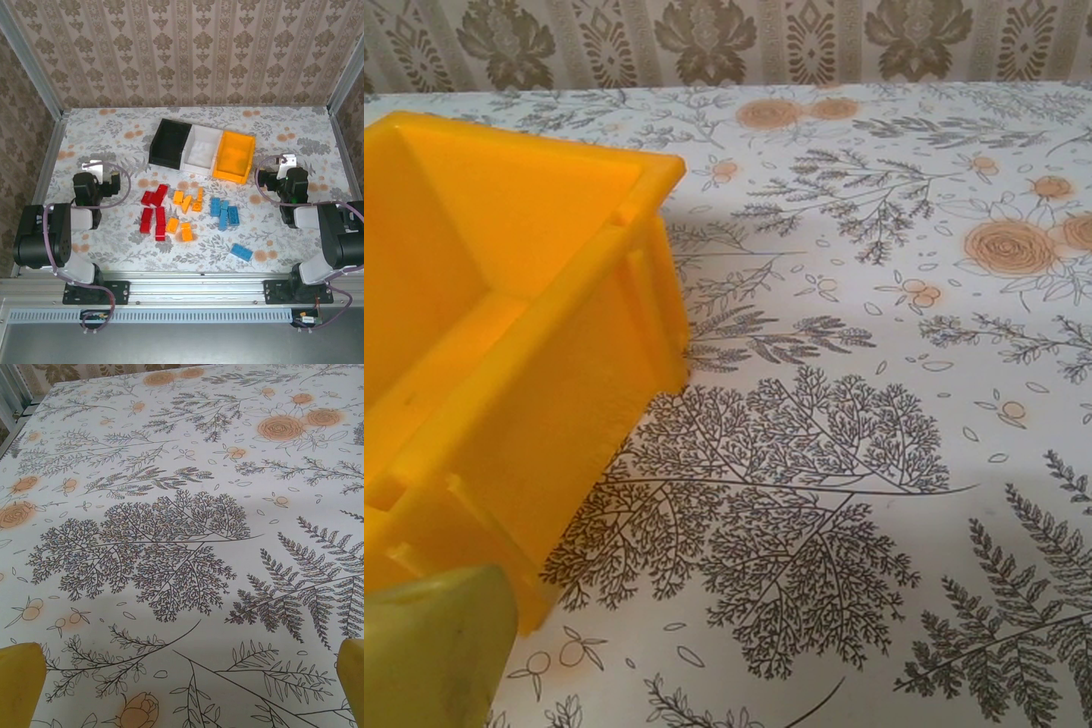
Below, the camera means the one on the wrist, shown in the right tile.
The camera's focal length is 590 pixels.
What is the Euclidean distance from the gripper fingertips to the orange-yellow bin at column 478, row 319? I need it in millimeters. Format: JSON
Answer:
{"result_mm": 214}
